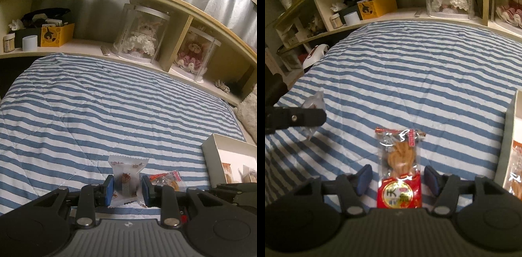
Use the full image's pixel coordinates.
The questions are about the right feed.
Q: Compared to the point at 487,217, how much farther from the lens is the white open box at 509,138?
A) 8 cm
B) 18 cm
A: A)
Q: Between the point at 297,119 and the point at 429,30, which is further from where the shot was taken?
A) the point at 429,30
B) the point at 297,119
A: A)
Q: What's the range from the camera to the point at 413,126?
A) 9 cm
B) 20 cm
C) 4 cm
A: B)
